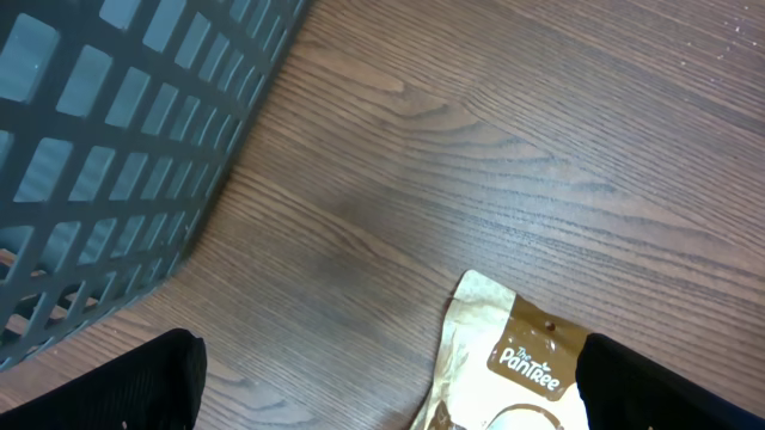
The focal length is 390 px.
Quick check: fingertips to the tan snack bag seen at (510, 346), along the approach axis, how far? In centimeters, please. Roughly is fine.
~15 cm.
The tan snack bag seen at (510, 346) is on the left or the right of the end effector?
Right.
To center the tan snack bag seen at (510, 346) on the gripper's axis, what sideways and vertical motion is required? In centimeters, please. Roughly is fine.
10 cm right; 14 cm down.
